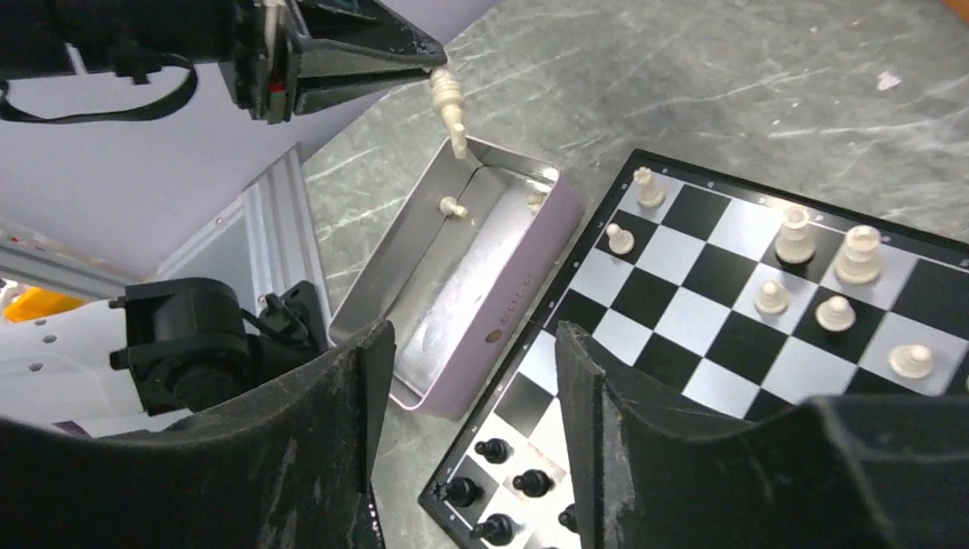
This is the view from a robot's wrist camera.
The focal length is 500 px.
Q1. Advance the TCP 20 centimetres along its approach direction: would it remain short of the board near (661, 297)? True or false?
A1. false

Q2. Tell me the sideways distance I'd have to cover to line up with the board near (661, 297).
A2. 10.7 centimetres right

